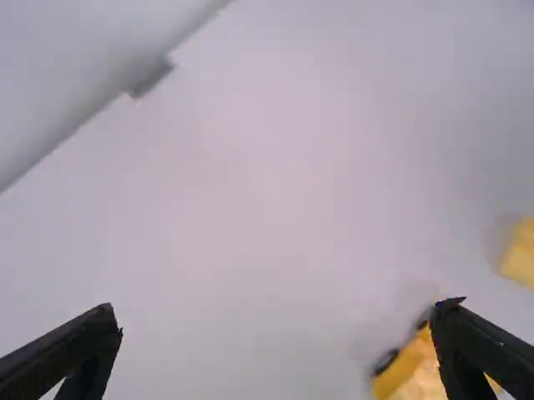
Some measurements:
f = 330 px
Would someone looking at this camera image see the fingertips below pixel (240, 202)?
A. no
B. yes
B
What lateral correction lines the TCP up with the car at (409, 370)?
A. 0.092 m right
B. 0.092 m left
A
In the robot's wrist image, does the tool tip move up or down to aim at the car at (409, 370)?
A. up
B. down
B
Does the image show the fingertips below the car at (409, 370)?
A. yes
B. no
B
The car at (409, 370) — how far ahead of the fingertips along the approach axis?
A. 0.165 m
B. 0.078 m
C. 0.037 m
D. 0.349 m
B
